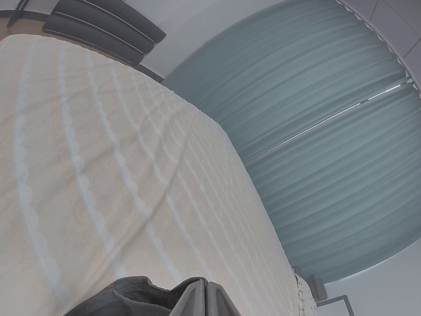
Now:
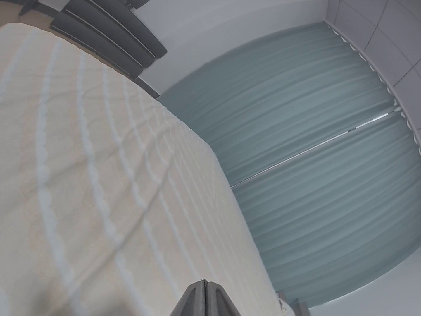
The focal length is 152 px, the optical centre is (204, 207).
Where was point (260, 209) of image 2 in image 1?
[275, 186]
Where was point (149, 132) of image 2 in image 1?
[161, 117]
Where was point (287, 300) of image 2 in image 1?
[303, 275]
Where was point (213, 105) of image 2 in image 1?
[220, 83]
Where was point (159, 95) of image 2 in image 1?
[164, 79]
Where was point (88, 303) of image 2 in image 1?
[127, 265]
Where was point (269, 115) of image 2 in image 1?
[278, 89]
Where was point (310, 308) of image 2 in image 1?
[326, 284]
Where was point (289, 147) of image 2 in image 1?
[300, 121]
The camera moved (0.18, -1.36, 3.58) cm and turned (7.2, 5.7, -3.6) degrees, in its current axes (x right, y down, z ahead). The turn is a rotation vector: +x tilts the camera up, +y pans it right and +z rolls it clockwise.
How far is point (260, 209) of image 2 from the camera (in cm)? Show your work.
Same point in image 1: (275, 186)
Lens distortion: small
Corrected for the turn = (275, 186) rotated by (-7.2, -5.7, 3.6) degrees = (257, 209)
Shift in x = 257 - 260 = -3 px, too small to triangulate
Depth by eye ≈ 152.0 cm
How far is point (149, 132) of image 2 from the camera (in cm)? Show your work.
Same point in image 1: (161, 117)
Lens distortion: too large to triangulate
Depth by eye ≈ 39.2 cm
